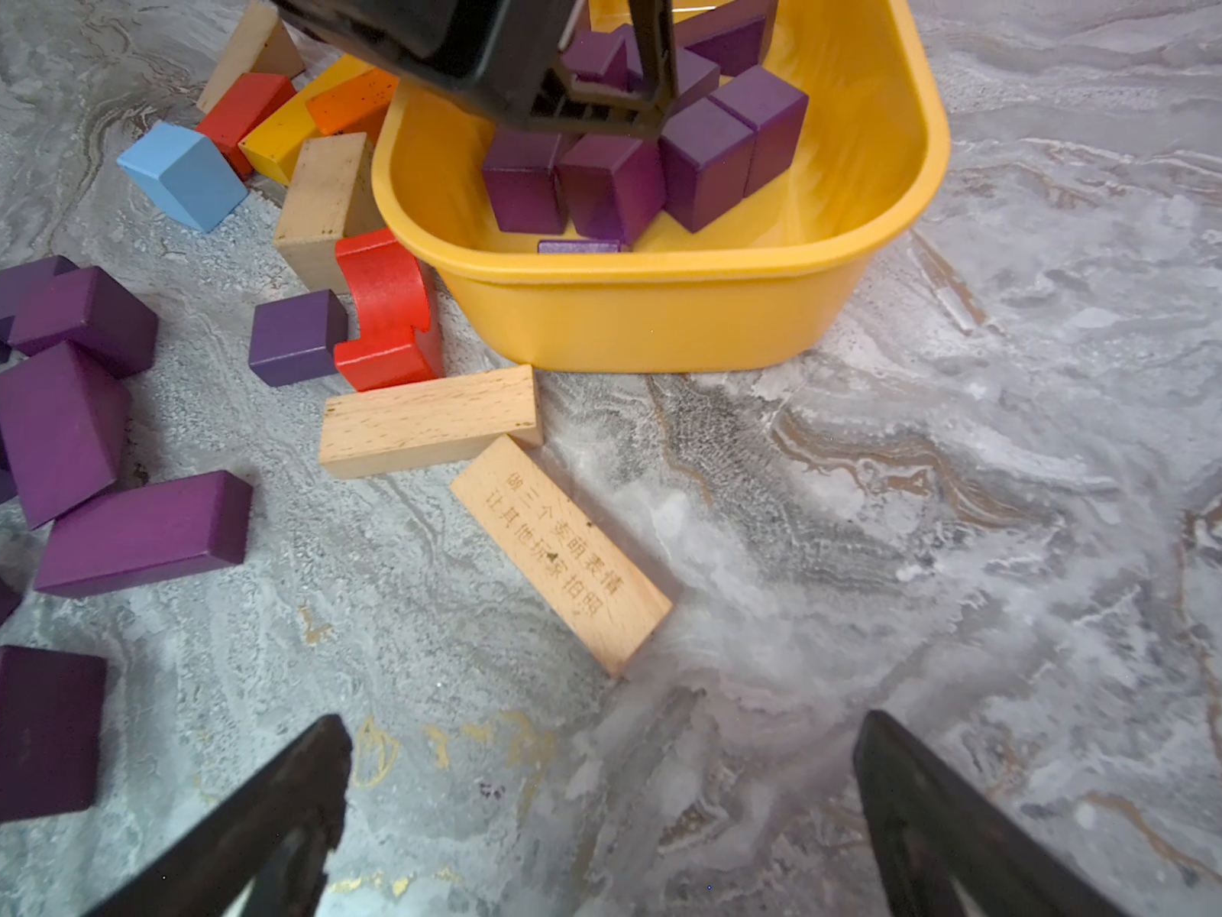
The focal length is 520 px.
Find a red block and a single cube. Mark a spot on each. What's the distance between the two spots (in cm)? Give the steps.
Red block: at (387, 310), depth: about 20.0 cm
Single cube: at (296, 337), depth: about 19.6 cm
Difference across the image: about 3.5 cm
Depth difference = 20.0 - 19.6 = 0.4 cm
Straight-line distance = sqrt(difference across the image^2 + depth difference^2) = sqrt(3.5^2 + 0.4^2) = 3.5 cm
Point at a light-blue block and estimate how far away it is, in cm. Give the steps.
Pixel: (181, 176)
Edges: (154, 204), (216, 146)
Apparent span = sqrt((216 - 154)^2 + (204 - 146)^2) = 85 px
Physical span: about 3.8 cm
Distance from the camera = focal length * physical span / apparent span = 520 * 3.8 / 85 = 23.2 cm
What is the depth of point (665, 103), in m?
0.16
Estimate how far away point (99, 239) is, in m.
0.26
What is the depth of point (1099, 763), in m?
0.13
